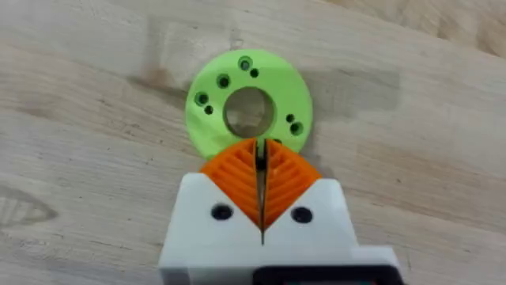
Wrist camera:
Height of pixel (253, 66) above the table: 21 millimetres
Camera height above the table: 219 millimetres
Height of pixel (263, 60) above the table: 20 millimetres
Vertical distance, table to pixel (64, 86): 0 millimetres
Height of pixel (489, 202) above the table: 0 millimetres
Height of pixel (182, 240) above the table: 126 millimetres
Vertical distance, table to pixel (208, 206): 108 millimetres
